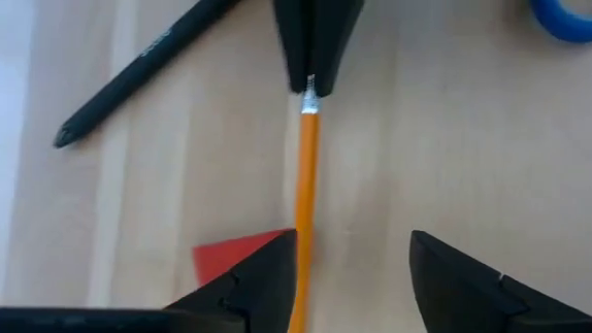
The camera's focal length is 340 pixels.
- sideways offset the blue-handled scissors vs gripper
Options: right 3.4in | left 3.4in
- right 3.4in
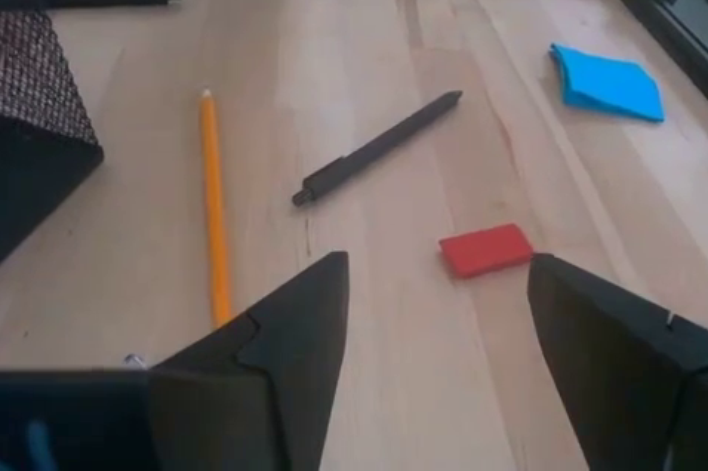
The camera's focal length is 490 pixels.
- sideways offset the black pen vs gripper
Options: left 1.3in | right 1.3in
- left 1.3in
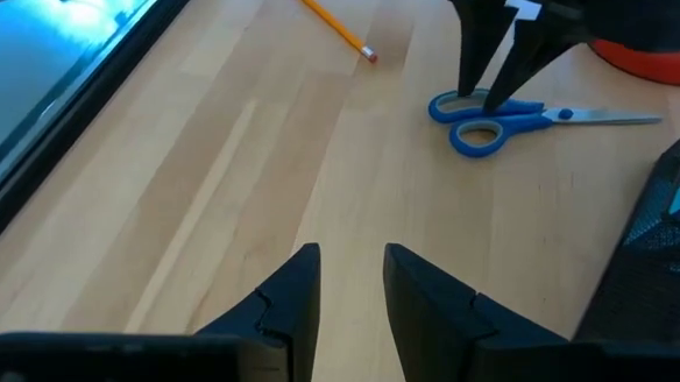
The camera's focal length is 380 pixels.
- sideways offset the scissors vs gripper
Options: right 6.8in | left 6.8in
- right 6.8in
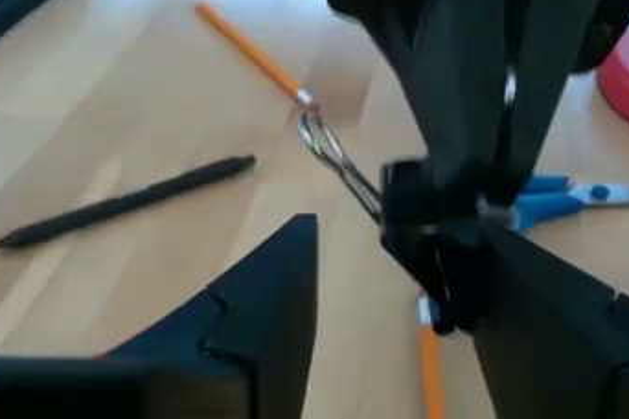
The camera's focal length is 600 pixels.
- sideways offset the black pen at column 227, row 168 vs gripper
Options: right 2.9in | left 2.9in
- left 2.9in
